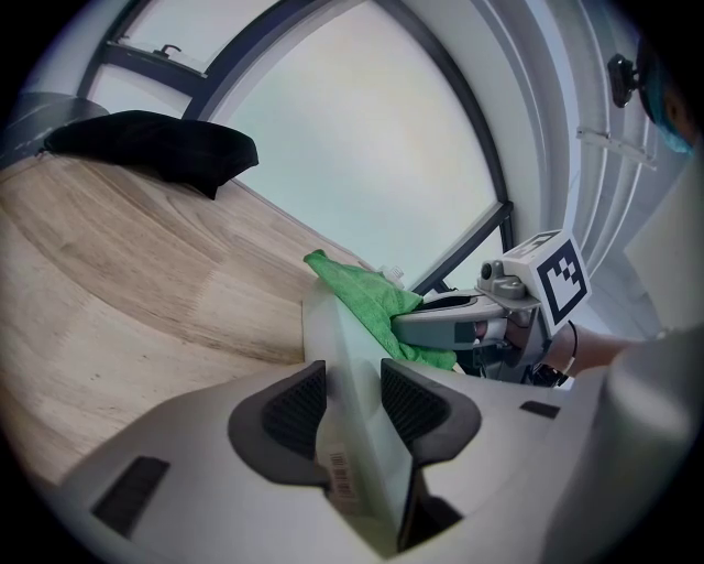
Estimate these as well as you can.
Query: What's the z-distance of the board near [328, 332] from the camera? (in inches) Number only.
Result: 5.3
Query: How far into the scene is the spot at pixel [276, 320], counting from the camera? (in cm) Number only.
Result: 14.9
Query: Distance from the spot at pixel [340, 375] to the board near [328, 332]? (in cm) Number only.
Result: 3.7
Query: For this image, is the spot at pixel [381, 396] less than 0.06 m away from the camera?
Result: no
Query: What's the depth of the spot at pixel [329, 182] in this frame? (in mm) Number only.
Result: 693
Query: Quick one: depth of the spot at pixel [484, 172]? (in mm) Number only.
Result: 784
